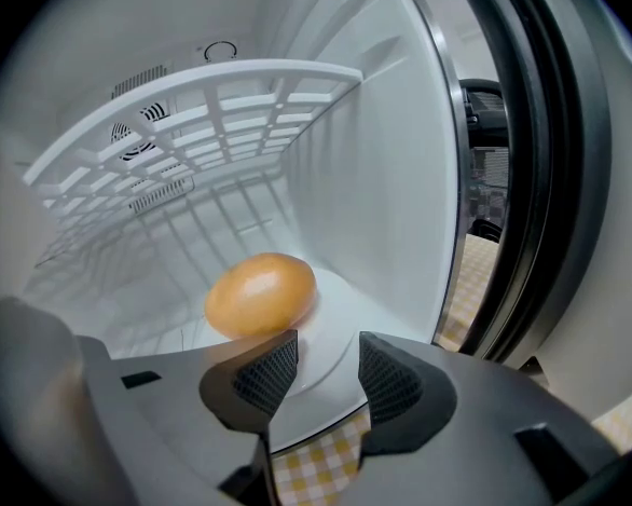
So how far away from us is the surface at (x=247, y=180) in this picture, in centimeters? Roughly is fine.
20
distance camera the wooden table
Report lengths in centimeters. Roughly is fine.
Not visible
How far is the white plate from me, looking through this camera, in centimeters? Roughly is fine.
14
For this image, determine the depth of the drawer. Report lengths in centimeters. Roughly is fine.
Not in this picture
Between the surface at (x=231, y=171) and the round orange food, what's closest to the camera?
round orange food
